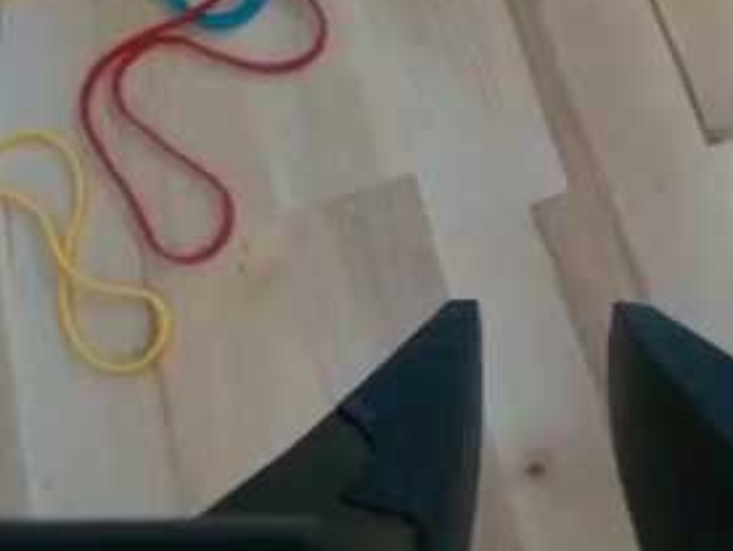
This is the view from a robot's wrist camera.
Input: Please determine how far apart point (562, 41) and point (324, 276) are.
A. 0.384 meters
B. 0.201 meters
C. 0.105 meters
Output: C. 0.105 meters
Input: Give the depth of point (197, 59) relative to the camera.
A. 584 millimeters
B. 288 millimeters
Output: B. 288 millimeters
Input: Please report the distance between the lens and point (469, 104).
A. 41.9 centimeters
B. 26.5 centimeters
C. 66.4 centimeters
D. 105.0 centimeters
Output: B. 26.5 centimeters
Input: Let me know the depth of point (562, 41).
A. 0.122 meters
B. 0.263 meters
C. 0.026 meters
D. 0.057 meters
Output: B. 0.263 meters
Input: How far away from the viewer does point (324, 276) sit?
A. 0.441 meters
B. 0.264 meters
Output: B. 0.264 meters
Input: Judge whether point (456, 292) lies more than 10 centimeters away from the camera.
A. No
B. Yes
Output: B. Yes
